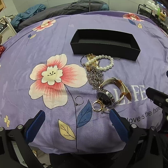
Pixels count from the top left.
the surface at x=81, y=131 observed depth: 14 centimeters
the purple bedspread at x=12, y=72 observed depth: 22 centimeters
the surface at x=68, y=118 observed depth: 15 centimeters
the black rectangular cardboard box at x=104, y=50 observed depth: 20 centimeters
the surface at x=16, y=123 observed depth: 14 centimeters
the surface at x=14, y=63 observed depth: 24 centimeters
